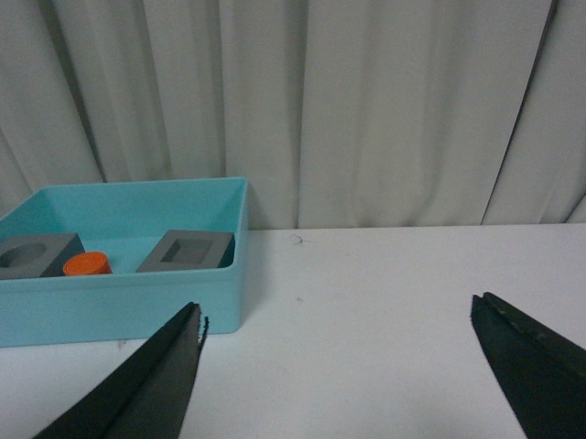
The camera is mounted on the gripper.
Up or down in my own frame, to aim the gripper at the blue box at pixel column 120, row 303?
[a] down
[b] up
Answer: a
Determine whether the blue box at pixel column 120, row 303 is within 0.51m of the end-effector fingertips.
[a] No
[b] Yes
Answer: b
